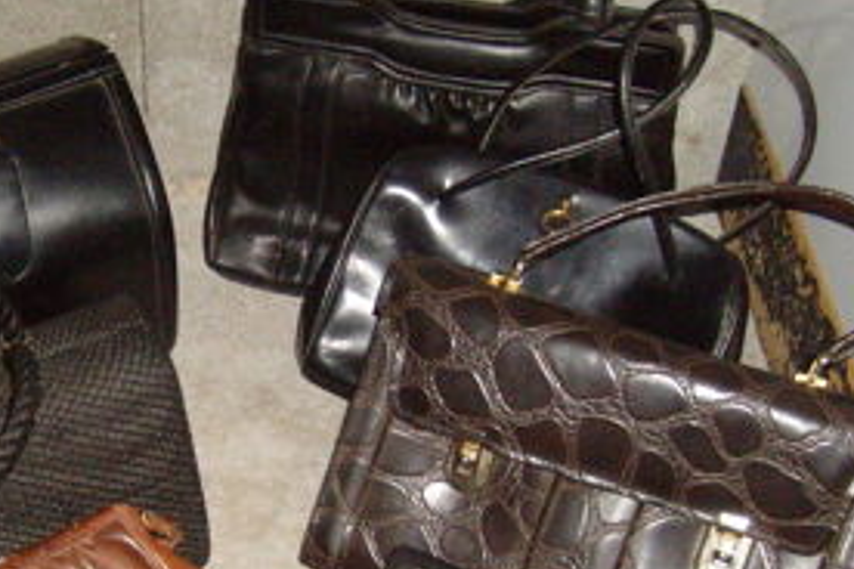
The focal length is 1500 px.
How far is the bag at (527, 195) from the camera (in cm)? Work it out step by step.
Endpoints: (304, 373), (802, 67)
Actual size ≈ 39.2 cm
Apparent size = √((802 - 304)² + (373 - 67)²) = 584 px
Distance = focal length × actual size / apparent size = 1500 × 39.2 / 584 = 100.7 cm
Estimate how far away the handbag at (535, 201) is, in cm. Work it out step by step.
Endpoints: (301, 368), (803, 70)
Actual size ≈ 39.2 cm
Apparent size = √((803 - 301)² + (368 - 70)²) = 584 px
Distance = focal length × actual size / apparent size = 1500 × 39.2 / 584 = 100.7 cm
